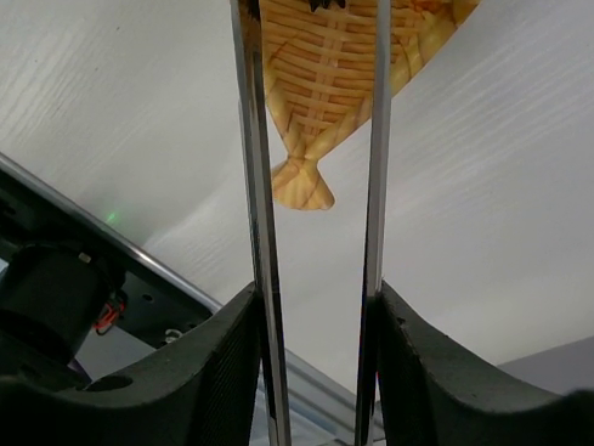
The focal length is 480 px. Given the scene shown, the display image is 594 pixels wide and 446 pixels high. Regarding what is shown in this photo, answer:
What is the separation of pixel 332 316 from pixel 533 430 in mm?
296

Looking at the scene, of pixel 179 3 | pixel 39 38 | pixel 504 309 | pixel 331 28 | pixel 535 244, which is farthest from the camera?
pixel 504 309

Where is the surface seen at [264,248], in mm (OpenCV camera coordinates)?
(-9, 7, 139)

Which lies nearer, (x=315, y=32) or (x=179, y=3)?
(x=315, y=32)

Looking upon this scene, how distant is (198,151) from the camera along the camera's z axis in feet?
0.825

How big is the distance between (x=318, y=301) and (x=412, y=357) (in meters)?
0.239

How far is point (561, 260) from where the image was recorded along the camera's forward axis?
25.6cm

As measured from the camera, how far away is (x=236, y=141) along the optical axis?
0.797 ft

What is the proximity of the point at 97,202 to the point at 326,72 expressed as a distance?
0.184 meters

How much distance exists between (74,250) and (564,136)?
28.2cm

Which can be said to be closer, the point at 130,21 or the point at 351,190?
the point at 130,21

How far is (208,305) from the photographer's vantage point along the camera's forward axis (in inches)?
13.83

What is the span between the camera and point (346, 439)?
18.28 inches

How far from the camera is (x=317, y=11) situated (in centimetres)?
16.1

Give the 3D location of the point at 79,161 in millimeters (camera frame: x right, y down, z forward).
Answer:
(-121, -35, 273)

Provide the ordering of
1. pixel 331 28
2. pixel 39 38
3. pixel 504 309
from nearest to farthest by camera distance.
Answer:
1. pixel 331 28
2. pixel 39 38
3. pixel 504 309

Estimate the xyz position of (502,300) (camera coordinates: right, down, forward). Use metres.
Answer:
(0.128, 0.048, 0.288)

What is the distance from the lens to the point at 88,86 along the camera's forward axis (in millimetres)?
237

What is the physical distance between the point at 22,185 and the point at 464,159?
256 millimetres

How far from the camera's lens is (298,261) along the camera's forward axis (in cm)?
29.8

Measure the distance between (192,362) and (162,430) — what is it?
0.030 m

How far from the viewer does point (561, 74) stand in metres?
0.187

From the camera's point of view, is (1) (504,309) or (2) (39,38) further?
(1) (504,309)
